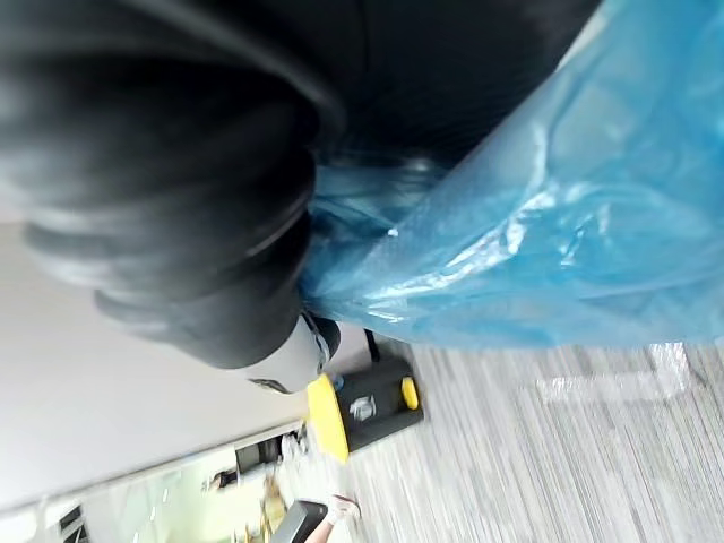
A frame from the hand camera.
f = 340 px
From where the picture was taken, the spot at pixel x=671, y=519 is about 676 mm away.
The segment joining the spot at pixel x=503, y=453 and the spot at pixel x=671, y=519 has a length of 481 mm.
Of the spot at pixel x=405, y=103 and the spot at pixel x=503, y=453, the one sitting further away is the spot at pixel x=503, y=453.
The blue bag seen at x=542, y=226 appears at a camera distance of 73 mm.
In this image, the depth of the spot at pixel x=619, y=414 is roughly 744 mm.
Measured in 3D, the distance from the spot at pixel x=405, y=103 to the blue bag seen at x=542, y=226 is 42 mm.
